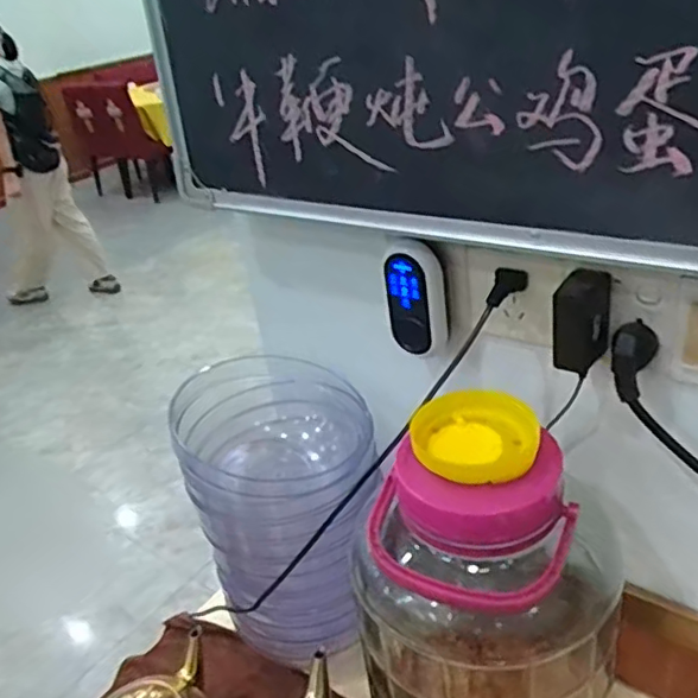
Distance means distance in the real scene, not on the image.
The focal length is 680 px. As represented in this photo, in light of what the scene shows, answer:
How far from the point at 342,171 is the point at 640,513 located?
0.410 m

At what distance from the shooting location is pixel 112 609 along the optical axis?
6.085 ft

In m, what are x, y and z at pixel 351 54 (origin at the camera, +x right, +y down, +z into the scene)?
(0.002, -0.219, 0.506)

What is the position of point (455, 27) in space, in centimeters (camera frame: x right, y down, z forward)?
(7.1, -21.4, 45.4)

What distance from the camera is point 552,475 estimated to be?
0.494m

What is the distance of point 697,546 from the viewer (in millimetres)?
621

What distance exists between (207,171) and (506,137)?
1.050 feet

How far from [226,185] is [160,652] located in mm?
530

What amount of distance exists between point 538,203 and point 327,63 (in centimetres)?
19.4

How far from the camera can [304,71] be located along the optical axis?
537mm

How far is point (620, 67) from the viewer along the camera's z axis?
1.315ft

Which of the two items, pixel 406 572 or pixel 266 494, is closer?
pixel 406 572

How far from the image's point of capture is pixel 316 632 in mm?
699

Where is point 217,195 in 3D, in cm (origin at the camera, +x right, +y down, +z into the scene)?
(-13.0, -15.2, 67.6)

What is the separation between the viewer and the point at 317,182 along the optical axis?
0.576 meters

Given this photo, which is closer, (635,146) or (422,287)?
(635,146)

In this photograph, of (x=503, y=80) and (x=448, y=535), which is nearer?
(x=503, y=80)

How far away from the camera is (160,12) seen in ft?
2.000

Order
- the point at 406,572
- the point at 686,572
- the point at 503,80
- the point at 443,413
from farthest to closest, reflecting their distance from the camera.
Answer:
the point at 686,572
the point at 443,413
the point at 406,572
the point at 503,80

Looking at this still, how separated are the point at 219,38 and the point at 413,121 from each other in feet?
0.658

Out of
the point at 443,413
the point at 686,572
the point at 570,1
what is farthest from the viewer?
the point at 686,572

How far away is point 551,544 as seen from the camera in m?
0.486

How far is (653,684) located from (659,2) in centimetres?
62.4
